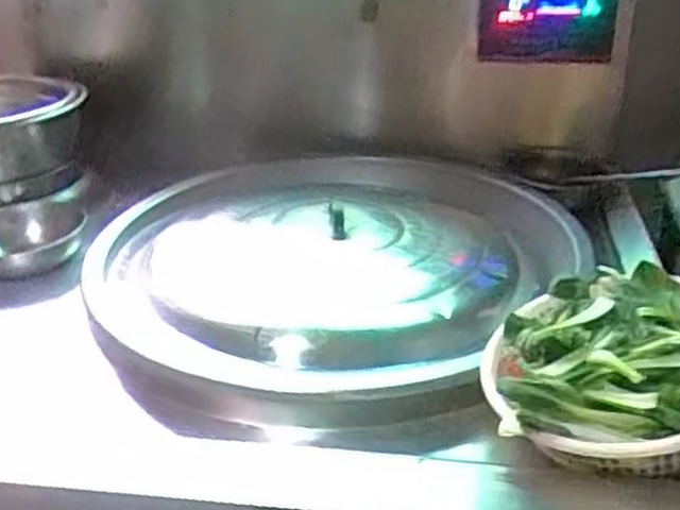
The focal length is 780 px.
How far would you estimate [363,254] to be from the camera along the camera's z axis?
4.064 feet

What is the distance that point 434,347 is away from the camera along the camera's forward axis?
1.058 meters

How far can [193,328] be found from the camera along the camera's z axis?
3.468ft

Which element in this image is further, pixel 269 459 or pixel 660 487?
pixel 269 459

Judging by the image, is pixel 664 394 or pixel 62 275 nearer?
pixel 664 394

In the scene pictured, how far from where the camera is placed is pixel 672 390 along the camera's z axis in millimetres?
790

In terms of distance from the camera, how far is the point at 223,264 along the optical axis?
1390 mm

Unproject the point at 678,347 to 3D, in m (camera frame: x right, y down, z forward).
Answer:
(0.368, 0.101, 0.838)

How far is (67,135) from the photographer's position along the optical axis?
1472 mm

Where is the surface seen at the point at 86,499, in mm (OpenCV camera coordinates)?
(-258, 250, 806)

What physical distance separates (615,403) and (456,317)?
34.5 centimetres

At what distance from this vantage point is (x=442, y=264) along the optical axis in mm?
1226

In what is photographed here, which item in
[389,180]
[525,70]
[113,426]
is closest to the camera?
[113,426]

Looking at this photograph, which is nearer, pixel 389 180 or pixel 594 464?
pixel 594 464

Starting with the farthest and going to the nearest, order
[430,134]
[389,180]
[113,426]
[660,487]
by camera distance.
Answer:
1. [430,134]
2. [389,180]
3. [113,426]
4. [660,487]

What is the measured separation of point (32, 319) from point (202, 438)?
472 mm

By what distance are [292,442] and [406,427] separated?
13.7 cm

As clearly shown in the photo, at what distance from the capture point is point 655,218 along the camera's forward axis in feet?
4.528

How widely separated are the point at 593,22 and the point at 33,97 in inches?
45.11

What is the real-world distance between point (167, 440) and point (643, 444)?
65.5 centimetres

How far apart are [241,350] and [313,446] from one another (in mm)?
174

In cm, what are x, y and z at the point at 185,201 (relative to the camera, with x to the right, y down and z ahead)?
(-28.5, -9.9, 145.0)

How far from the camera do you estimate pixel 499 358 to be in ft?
3.105
